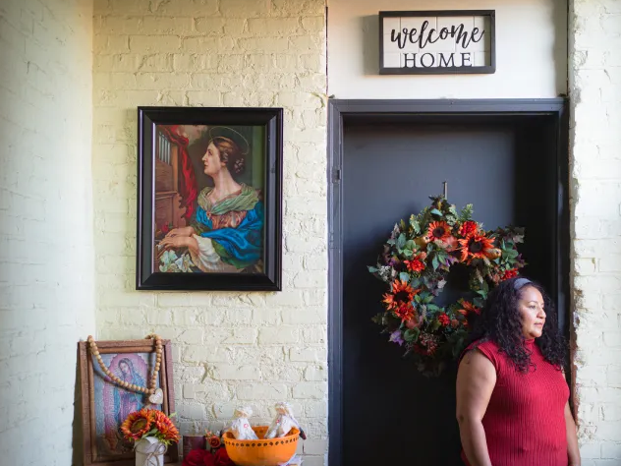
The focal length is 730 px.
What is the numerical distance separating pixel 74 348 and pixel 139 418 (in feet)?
1.25

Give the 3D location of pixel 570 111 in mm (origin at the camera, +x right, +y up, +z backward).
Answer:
(1083, 506, -2982)

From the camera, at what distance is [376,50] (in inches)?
123

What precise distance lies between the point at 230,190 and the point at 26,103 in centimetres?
85

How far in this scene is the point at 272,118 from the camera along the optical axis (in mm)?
3048

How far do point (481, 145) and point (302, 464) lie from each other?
1589 mm

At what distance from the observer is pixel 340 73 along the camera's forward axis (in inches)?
123

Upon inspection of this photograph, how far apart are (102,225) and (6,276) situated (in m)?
0.69

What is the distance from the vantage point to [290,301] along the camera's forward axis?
304 cm

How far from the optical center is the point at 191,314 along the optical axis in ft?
10.1

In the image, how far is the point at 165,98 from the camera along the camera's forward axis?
10.2 feet

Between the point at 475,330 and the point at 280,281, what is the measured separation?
0.82 m

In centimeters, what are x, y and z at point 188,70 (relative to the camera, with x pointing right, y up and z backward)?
(-51, 68, -309)

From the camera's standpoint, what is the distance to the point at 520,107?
3.03 m

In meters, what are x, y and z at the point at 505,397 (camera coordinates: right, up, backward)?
(0.71, -0.60, -2.60)

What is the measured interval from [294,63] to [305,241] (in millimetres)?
748

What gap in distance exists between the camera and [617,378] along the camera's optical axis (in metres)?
2.87

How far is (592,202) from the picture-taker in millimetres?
2906
